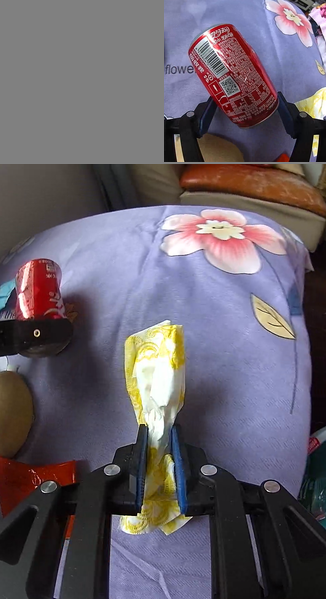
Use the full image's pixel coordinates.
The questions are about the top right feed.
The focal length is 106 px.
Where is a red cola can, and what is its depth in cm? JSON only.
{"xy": [230, 65], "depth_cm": 7.9}
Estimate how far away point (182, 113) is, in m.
0.105
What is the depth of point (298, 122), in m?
0.066
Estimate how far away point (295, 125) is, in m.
0.064
